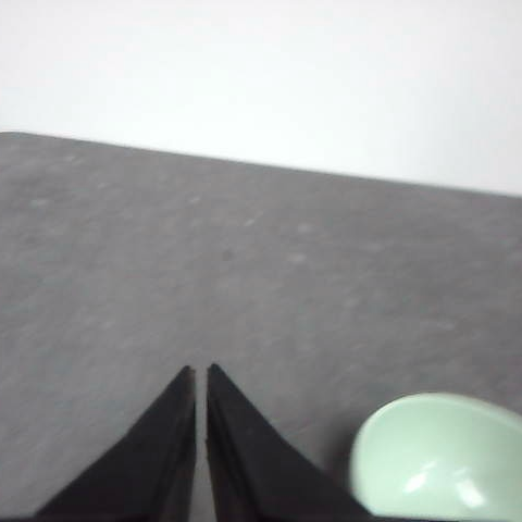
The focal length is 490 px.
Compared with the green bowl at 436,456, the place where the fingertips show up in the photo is higher.
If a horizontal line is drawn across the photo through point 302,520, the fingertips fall above it.
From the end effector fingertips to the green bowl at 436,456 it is 24.1 centimeters.
